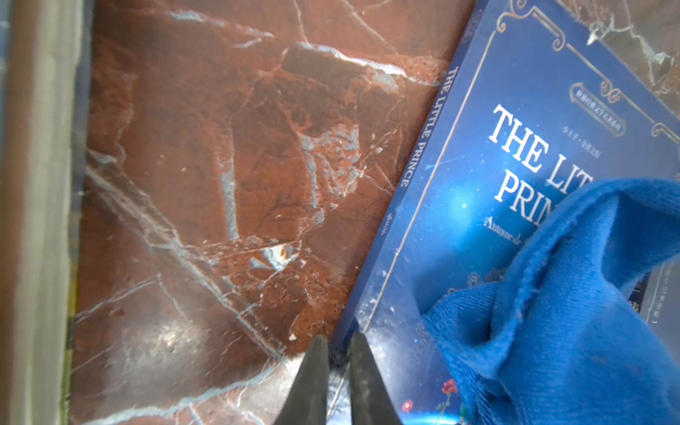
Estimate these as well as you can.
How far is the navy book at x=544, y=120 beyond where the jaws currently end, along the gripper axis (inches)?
Around 2.2 inches
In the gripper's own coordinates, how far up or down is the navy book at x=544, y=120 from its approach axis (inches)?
2.9 inches up
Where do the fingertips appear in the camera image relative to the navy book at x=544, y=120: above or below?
Below
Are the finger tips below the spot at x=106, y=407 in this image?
Nope
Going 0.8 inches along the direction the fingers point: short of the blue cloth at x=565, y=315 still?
Nope
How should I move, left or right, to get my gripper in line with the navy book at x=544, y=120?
Right
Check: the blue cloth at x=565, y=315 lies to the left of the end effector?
Nope
